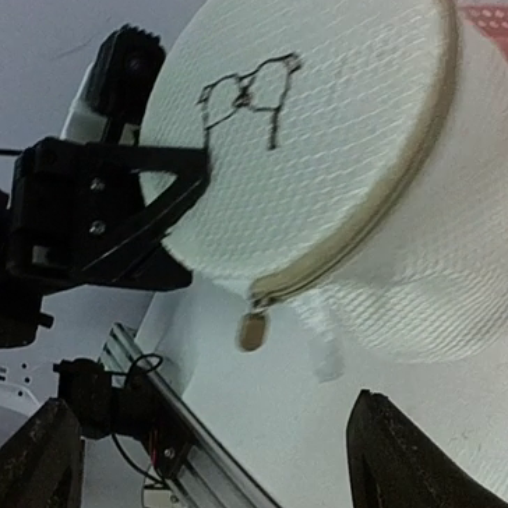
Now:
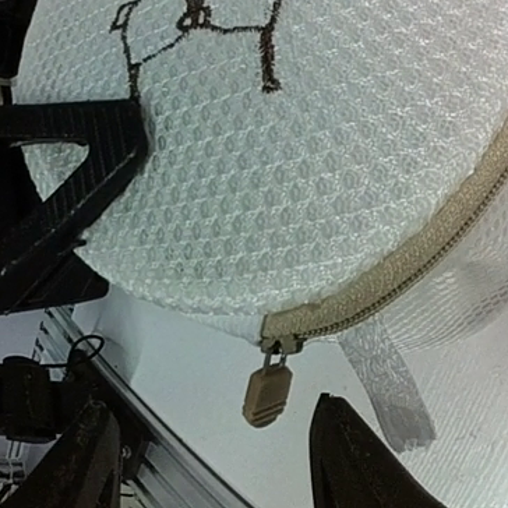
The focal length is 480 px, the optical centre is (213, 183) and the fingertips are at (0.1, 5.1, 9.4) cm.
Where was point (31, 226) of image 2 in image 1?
[136, 221]
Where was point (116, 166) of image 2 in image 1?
[189, 188]
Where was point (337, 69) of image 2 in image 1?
[309, 137]
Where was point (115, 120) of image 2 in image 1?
[193, 161]
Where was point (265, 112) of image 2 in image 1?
[268, 161]
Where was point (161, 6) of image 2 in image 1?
[226, 90]
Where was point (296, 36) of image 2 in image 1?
[292, 115]
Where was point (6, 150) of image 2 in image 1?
[128, 173]
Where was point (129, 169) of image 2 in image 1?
[196, 191]
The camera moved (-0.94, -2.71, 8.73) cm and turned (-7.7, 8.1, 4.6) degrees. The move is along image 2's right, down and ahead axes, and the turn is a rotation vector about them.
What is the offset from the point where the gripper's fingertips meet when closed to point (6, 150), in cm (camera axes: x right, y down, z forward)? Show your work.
Match in image 1: (128, 173)
Lens distortion: too large to triangulate
Estimated depth ≈ 14.1 cm
Right of the camera ≈ -6.5 cm
Down from the camera ≈ -1.0 cm
Offset = (right, down, depth) - fingertips = (-6.5, -1.0, 14.1) - (0.1, 5.1, 9.4) = (-6.6, -6.1, 4.7) cm
Would the fingertips close on that exact spot? no
